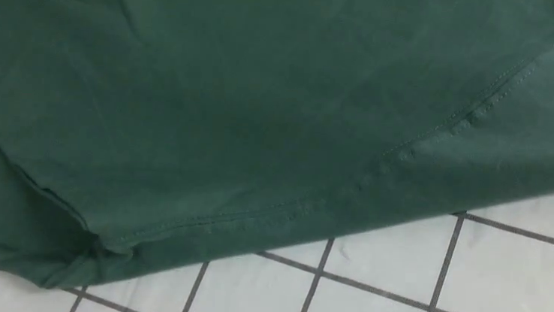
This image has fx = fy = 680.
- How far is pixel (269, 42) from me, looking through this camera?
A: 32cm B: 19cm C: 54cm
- A
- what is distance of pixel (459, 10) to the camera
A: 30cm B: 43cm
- A
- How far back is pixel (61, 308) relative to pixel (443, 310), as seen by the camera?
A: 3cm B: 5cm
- B
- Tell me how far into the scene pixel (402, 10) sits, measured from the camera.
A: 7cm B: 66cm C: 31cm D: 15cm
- C
